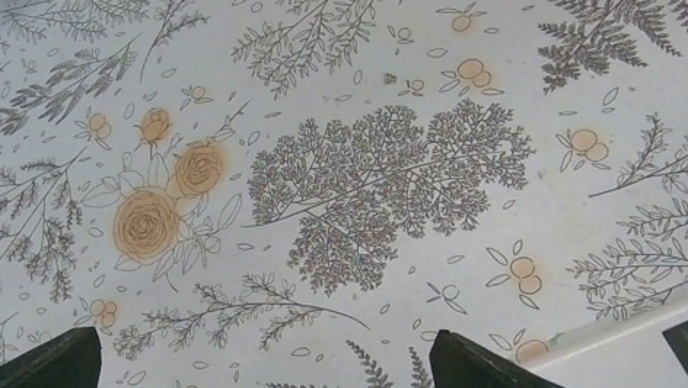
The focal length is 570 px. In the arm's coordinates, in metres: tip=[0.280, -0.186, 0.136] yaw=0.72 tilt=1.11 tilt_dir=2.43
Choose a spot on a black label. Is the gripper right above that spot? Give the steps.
Black label: pixel (677, 350)
Going straight down, the gripper lands at: (341, 368)
Gap right in the image ≈ 0.127 m
Gap up in the image ≈ 0.003 m
Image right, in the arm's axes = (cos(yaw), sin(yaw)) = (cos(0.72), sin(0.72)) = (0.752, 0.659)
Image up, in the arm's axes = (-sin(yaw), cos(yaw)) = (-0.659, 0.752)
Move = gap right * image right + gap up * image up = 0.127 * (0.752, 0.659) + 0.003 * (-0.659, 0.752) = (0.094, 0.086) m
Target = tip + move = (0.280, -0.186) + (0.094, 0.086) = (0.374, -0.100) m
Distance to move = sqrt(0.094^2 + 0.086^2) = 0.127 m
Lined up (within 0.02 m)? 0.127 >= 0.02, so no
